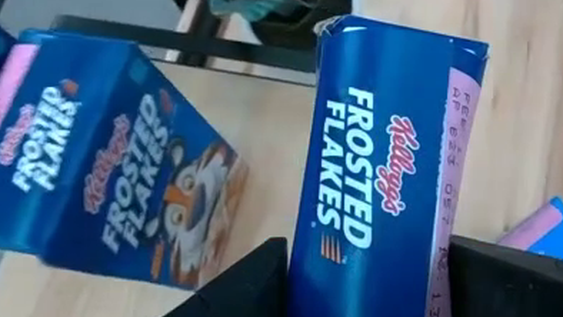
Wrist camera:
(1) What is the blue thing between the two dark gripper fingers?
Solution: A small box of Kellogg's Frosted Flakes
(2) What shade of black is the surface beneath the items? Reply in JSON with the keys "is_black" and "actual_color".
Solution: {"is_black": false, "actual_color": "light wood"}
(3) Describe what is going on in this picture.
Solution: A gripper with dark fingers has a small blue Frosted Flakes box between them. Another Frosted Flakes box with a cartoon tiger on it is to the left, and part of another blue and pink item shows at the right edge. They are above a light wood-coloured surface.
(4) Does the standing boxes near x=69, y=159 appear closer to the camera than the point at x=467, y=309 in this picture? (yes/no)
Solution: no
